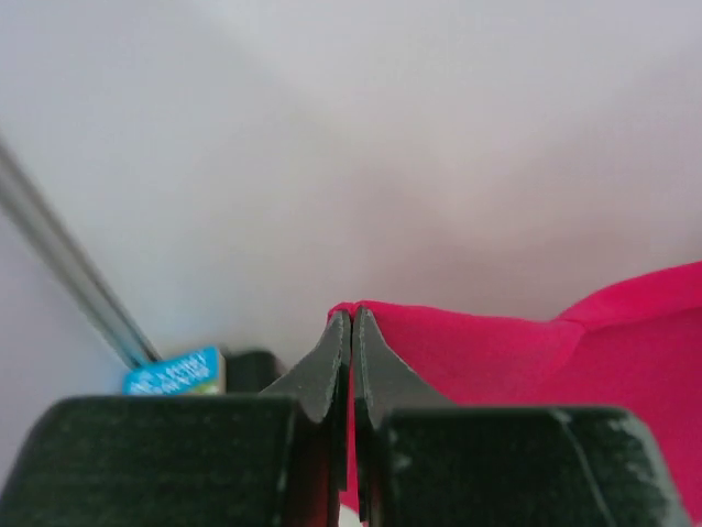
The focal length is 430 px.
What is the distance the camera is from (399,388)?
0.081 meters

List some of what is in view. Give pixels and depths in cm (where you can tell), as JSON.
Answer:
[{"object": "crimson t-shirt", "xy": [516, 357]}, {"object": "slanting metal post", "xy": [65, 263], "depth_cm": 47.9}, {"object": "blue book", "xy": [175, 373], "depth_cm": 58.3}]

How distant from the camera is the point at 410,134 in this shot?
43.6 cm

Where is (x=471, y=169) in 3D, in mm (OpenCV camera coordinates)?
(131, -102, 466)

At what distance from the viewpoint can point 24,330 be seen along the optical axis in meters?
0.427

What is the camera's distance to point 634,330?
279 mm

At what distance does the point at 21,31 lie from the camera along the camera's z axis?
352mm

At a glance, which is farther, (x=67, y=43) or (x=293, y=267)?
(x=293, y=267)

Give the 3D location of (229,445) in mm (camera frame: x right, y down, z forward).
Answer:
(-9, 13, 32)

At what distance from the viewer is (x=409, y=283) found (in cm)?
57.0

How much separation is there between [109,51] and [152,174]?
0.117 metres

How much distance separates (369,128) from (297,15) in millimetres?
118

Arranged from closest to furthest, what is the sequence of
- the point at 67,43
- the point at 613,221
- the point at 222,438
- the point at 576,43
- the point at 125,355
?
the point at 222,438 < the point at 67,43 < the point at 576,43 < the point at 613,221 < the point at 125,355

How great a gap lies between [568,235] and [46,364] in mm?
612

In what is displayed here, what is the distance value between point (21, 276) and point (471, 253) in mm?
497

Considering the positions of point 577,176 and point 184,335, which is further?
point 184,335

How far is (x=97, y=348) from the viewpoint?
1.756ft

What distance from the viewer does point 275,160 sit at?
0.443 metres
